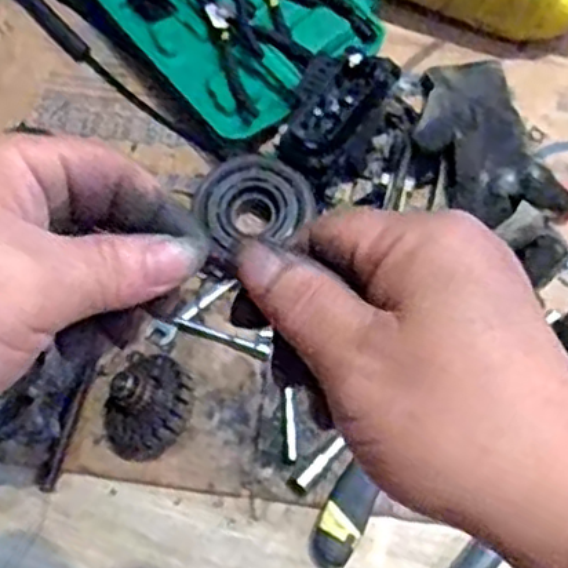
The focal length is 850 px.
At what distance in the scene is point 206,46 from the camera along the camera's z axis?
852 mm

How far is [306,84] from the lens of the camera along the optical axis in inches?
31.47

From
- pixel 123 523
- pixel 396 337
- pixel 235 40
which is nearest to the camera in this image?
pixel 396 337

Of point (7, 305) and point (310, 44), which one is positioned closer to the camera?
point (7, 305)

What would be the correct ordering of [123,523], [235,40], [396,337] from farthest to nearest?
1. [235,40]
2. [123,523]
3. [396,337]

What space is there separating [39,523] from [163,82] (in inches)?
16.87

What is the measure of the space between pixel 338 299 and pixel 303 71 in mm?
622

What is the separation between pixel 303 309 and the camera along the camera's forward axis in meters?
0.242

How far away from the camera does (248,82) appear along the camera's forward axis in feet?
2.762

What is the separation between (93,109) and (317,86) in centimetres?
23.0

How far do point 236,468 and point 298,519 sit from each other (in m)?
0.068

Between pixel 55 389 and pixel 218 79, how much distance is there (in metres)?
0.359

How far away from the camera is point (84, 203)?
0.872 ft

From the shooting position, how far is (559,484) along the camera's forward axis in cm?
20.5

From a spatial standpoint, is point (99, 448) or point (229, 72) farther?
point (229, 72)

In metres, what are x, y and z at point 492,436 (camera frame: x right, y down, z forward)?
(0.051, 0.037, 0.209)

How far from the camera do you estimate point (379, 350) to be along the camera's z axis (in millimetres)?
223

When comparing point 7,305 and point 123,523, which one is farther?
point 123,523

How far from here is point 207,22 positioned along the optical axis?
33.37 inches

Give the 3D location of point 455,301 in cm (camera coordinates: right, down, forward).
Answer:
(4.4, 0.4, 22.0)

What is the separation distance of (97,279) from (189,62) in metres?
0.631

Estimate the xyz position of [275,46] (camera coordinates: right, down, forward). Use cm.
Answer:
(-0.9, -23.3, 83.2)

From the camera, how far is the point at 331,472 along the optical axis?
73.0cm
